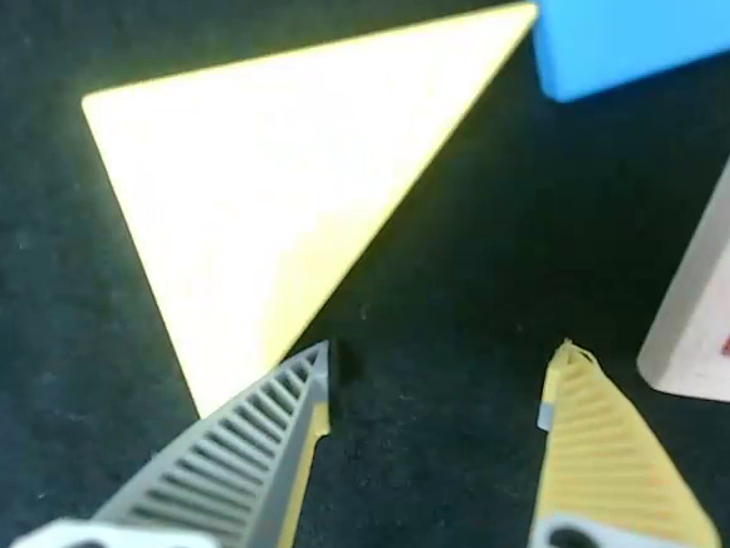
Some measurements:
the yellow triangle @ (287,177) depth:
10 centimetres
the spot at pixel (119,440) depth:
13 centimetres
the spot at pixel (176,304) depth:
11 centimetres
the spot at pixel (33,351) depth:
12 centimetres
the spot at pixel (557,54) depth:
9 centimetres
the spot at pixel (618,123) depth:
10 centimetres
